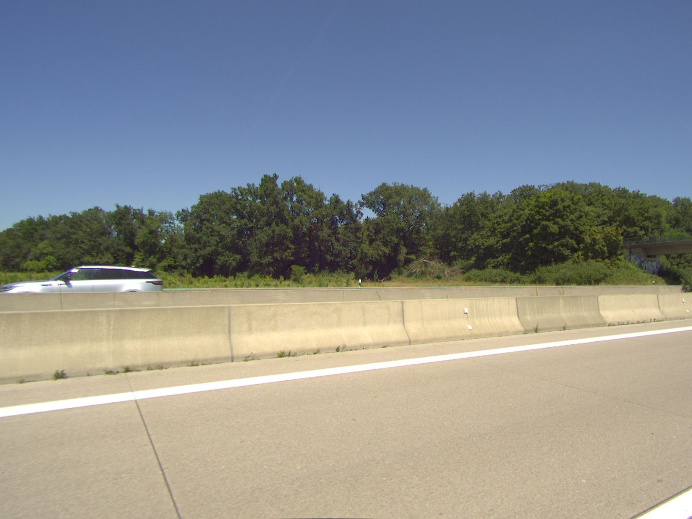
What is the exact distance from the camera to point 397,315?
27.8 feet

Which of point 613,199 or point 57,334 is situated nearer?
point 57,334

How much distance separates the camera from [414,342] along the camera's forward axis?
26.8ft

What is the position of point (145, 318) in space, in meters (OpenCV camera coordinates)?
(-2.88, 0.81, 5.99)

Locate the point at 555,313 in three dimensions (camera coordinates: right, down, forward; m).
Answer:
(5.36, 1.34, 11.15)

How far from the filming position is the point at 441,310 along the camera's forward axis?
911 centimetres

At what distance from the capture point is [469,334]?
9223 mm

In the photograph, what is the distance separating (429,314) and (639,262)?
237ft

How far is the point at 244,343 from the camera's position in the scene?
6.61 metres

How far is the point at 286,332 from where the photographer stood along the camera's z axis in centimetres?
711

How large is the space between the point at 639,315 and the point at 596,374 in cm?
885

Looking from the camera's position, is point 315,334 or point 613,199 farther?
point 613,199

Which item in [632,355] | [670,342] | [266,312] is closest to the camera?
[266,312]

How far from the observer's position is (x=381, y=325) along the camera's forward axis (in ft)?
26.8

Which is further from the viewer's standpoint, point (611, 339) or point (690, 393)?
point (611, 339)

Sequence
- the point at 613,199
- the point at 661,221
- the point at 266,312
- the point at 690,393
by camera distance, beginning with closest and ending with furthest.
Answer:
1. the point at 690,393
2. the point at 266,312
3. the point at 661,221
4. the point at 613,199

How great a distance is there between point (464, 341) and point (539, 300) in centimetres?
365

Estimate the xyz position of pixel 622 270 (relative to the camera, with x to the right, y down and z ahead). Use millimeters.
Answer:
(40066, 1616, 63288)

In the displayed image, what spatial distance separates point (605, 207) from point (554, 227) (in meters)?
22.1

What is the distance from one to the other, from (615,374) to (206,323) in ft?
19.6

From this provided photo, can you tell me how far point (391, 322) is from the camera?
327 inches

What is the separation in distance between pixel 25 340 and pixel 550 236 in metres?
73.6

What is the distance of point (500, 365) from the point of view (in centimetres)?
653
